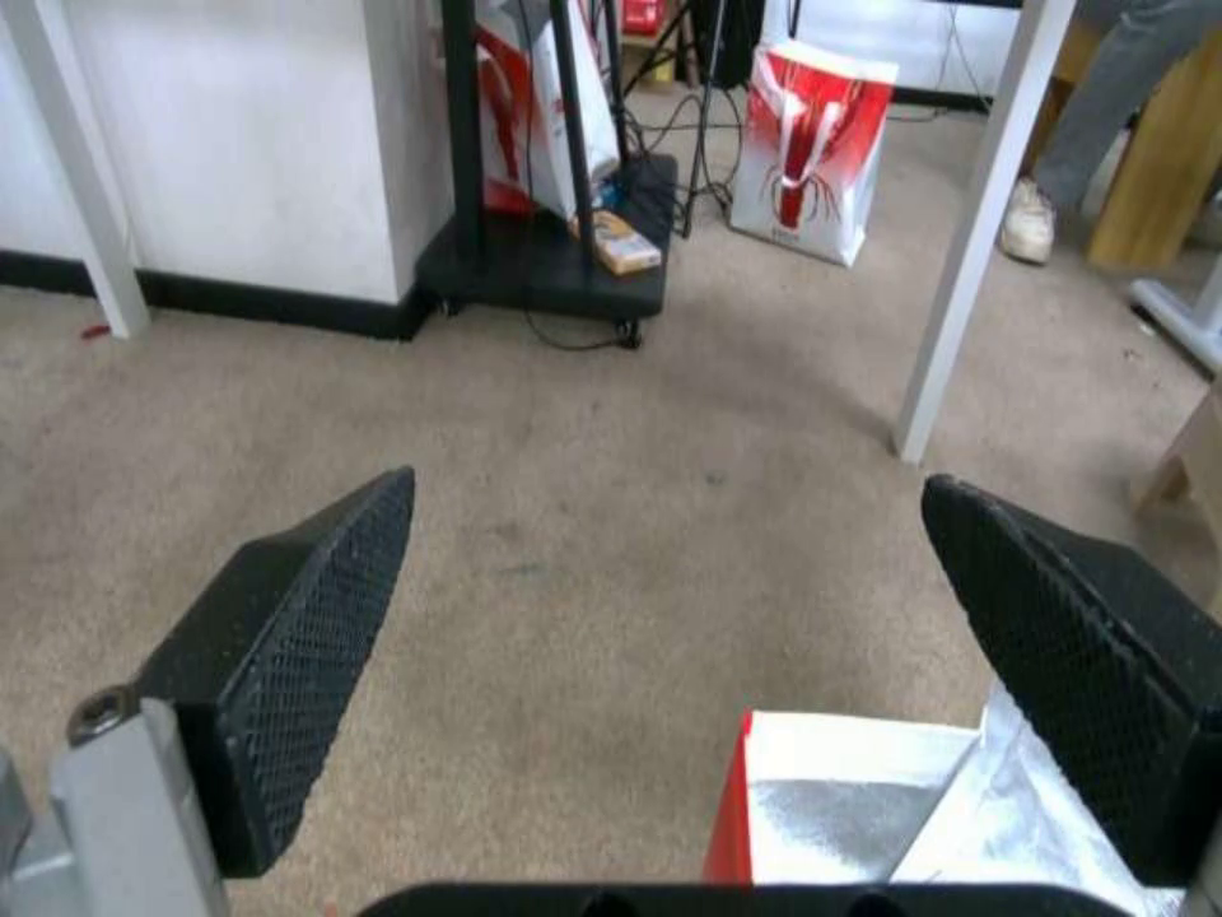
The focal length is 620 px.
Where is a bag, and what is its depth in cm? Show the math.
Pixel: (816, 103)
Edges: (744, 137), (877, 164)
Size in the image = sqrt((877 - 744)^2 + (164 - 137)^2) = 136 px
Real size: about 28.3 cm
Depth = focal length * real size / size in the image = 620 * 28.3 / 136 = 129.0 cm
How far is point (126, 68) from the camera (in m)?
0.871
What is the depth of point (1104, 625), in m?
0.080
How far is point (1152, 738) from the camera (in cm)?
7.3
